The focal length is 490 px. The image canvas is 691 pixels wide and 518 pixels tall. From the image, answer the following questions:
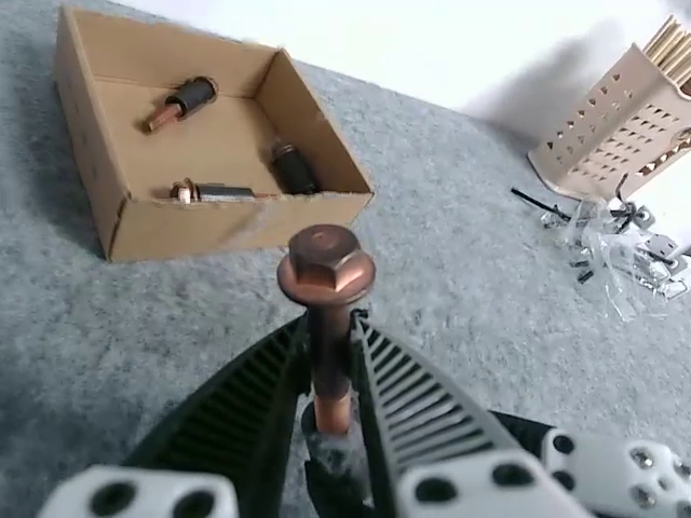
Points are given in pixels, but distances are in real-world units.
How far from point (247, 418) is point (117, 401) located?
0.463 ft

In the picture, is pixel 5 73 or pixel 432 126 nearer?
pixel 5 73

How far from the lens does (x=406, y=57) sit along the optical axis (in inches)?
19.91

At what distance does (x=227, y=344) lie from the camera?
24.6cm

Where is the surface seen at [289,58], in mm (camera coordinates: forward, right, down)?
(356, -41, -146)

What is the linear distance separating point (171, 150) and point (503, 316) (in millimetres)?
265

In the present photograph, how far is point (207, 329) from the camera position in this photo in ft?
0.807

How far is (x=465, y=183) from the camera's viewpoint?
479 millimetres

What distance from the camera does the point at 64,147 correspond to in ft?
0.900

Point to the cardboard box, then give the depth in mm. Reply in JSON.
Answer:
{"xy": [221, 229], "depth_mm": 260}

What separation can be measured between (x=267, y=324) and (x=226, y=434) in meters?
0.179

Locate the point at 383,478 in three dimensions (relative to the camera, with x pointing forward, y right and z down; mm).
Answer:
(80, 6, 36)

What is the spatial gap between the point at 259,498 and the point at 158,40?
1.036ft

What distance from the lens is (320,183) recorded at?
0.338 meters

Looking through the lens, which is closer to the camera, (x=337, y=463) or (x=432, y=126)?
(x=337, y=463)

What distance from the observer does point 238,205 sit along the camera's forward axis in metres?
0.248

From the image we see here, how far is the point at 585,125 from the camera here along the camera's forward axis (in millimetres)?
558

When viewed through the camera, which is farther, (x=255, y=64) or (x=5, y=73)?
(x=255, y=64)

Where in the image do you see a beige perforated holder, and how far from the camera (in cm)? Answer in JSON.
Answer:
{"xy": [620, 130], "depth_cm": 52.5}

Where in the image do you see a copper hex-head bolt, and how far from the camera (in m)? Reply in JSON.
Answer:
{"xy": [325, 284], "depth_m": 0.099}
